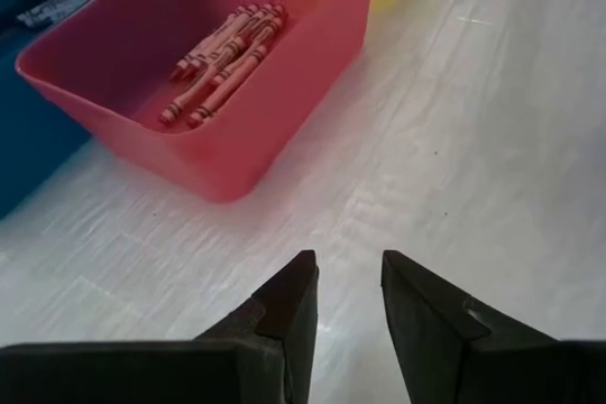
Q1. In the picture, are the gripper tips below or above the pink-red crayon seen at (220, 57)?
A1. Below

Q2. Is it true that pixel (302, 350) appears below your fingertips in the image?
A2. Yes

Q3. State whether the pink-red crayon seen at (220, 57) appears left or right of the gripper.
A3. Left

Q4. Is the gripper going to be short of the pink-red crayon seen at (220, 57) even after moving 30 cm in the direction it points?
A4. No

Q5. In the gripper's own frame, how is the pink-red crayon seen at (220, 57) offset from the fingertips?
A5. 7.7 cm left, then 6.7 cm up, then 17.6 cm forward

